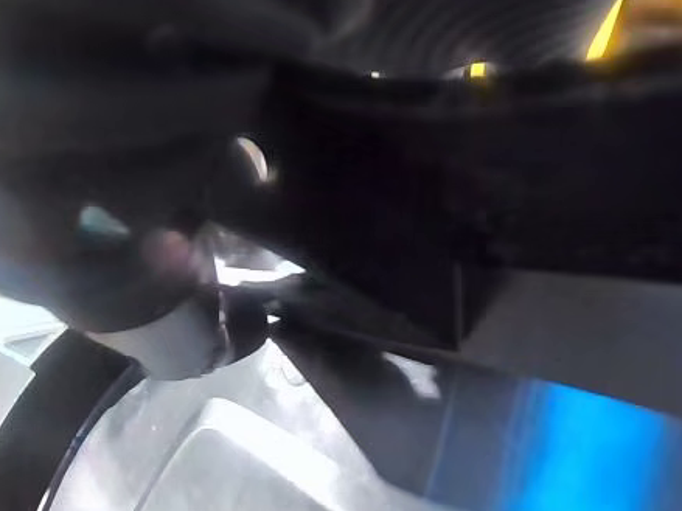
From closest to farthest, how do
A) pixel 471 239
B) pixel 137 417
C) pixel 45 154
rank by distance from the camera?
1. pixel 45 154
2. pixel 471 239
3. pixel 137 417

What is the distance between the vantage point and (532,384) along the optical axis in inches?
3.90

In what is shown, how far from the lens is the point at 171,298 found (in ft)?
0.249

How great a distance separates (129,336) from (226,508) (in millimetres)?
99

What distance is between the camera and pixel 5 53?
0.044 meters

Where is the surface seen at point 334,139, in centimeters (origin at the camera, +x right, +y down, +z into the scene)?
(-0.1, -1.6, 6.6)

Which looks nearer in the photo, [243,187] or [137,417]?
[243,187]

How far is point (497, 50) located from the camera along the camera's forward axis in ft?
0.242

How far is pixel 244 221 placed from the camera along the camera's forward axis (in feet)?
0.245

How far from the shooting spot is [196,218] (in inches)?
2.74

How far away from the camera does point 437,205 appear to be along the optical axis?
68 mm

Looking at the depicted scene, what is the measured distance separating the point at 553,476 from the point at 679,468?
26mm

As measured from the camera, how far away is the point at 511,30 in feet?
0.233

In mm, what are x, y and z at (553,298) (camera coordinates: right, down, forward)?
(32, 6, 68)

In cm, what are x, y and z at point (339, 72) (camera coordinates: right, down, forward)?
(0.0, -2.3, 6.3)

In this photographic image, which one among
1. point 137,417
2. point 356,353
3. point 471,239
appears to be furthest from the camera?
point 137,417

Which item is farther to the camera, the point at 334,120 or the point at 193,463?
the point at 193,463

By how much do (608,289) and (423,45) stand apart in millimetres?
44

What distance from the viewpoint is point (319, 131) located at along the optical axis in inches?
2.58

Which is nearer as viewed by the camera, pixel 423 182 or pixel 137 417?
pixel 423 182

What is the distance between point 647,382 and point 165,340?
0.079 m

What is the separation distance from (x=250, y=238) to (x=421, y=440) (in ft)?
0.233

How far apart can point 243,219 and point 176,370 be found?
0.039 m
